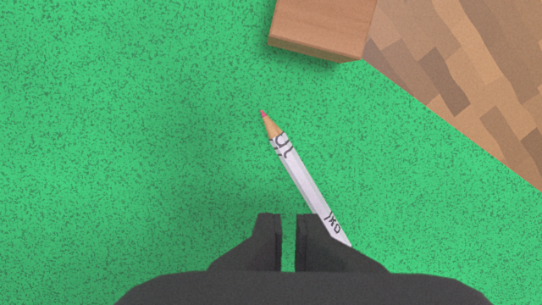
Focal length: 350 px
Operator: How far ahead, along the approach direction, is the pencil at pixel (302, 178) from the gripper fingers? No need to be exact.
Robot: Moving straight along its axis, the tool tip reaches the level of the pencil at pixel (302, 178) after 7cm.
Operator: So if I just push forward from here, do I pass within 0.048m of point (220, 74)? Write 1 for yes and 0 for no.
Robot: 0
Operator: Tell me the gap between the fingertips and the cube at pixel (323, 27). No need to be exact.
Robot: The cube at pixel (323, 27) is located 10cm from the end effector's fingertips.
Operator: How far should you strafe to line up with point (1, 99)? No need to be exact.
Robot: The lateral shift required before the jaws line up with point (1, 99) is 16cm left.
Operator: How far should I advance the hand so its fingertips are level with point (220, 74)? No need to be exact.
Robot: Along the tool axis, point (220, 74) sits beyond the tool tip by 8cm.
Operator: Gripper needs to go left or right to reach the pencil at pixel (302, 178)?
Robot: To reach the pencil at pixel (302, 178), the hand has to go right.
